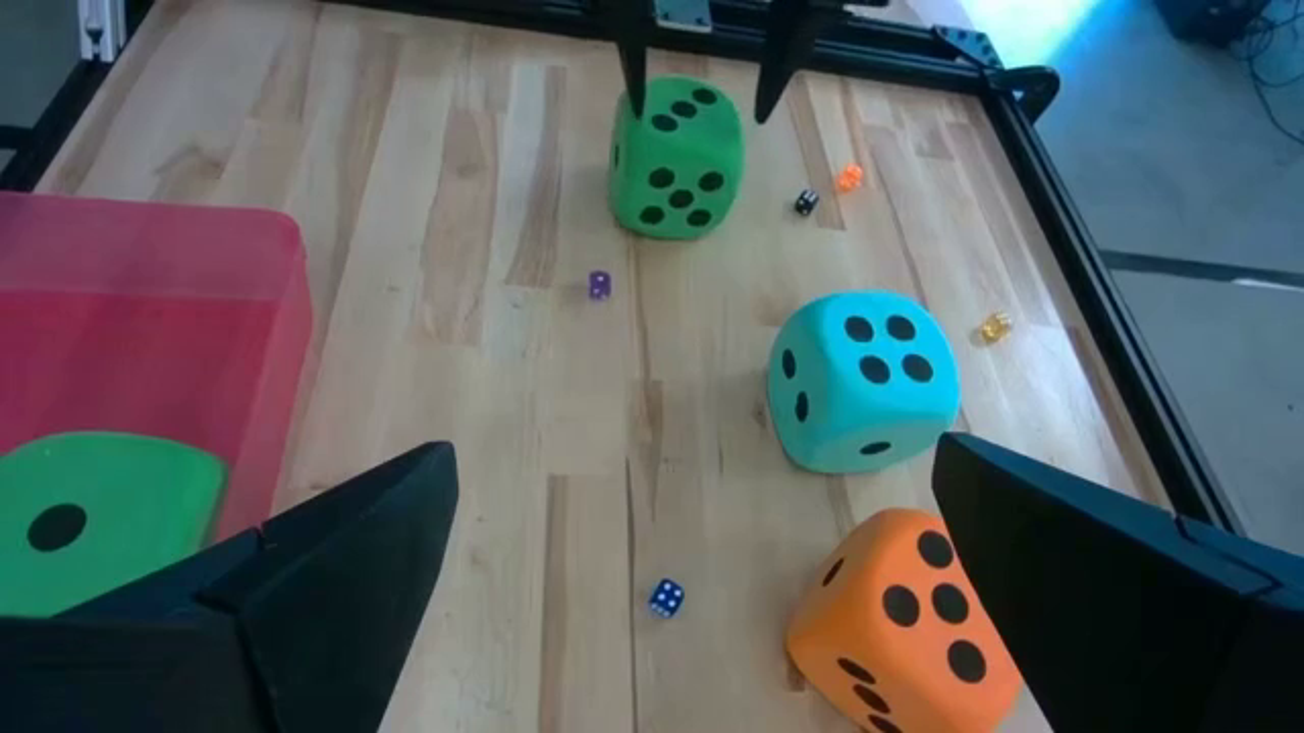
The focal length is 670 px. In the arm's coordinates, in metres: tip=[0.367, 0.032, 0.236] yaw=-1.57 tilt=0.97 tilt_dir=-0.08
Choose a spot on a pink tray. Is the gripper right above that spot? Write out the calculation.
Pink tray: at (155, 308)
Where the gripper would land: (603, 697)
Error right in the image ~ -0.262 m
Error up in the image ~ 0.187 m
Image right, in the arm's axes = (cos(yaw), sin(yaw)) = (cos(-1.57), sin(-1.57)) = (0.001, -1.000)
Image up, in the arm's axes = (-sin(yaw), cos(yaw)) = (1.000, 0.001)
Move = error right * image right + error up * image up = -0.262 * (0.001, -1.000) + 0.187 * (1.000, 0.001) = (0.187, 0.262) m
Target = tip + move = (0.367, 0.032) + (0.187, 0.262) = (0.554, 0.294) m
Length of the move = sqrt(0.187**2 + 0.262**2) = 0.322 m
Lined up (within 0.02 m)? 0.322 >= 0.02, so no
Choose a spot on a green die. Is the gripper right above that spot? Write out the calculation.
Green die: at (677, 149)
Where the gripper would land: (603, 697)
Error right in the image ~ 0.026 m
Error up in the image ~ 0.294 m
Image right, in the arm's axes = (cos(yaw), sin(yaw)) = (cos(-1.57), sin(-1.57)) = (0.001, -1.000)
Image up, in the arm's axes = (-sin(yaw), cos(yaw)) = (1.000, 0.001)
Move = error right * image right + error up * image up = 0.026 * (0.001, -1.000) + 0.294 * (1.000, 0.001) = (0.294, -0.026) m
Target = tip + move = (0.367, 0.032) + (0.294, -0.026) = (0.661, 0.006) m
Length of the move = sqrt(0.294**2 + (-0.026)**2) = 0.295 m
Lined up (within 0.02 m)? 0.295 >= 0.02, so no
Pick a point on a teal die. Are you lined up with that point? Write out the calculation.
Teal die: at (862, 363)
Where the gripper would land: (603, 697)
Error right in the image ~ 0.121 m
Error up in the image ~ 0.149 m
Image right, in the arm's axes = (cos(yaw), sin(yaw)) = (cos(-1.57), sin(-1.57)) = (0.001, -1.000)
Image up, in the arm's axes = (-sin(yaw), cos(yaw)) = (1.000, 0.001)
Move = error right * image right + error up * image up = 0.121 * (0.001, -1.000) + 0.149 * (1.000, 0.001) = (0.149, -0.121) m
Target = tip + move = (0.367, 0.032) + (0.149, -0.121) = (0.516, -0.089) m
Length of the move = sqrt(0.149**2 + (-0.121)**2) = 0.192 m
Lined up (within 0.02 m)? 0.192 >= 0.02, so no
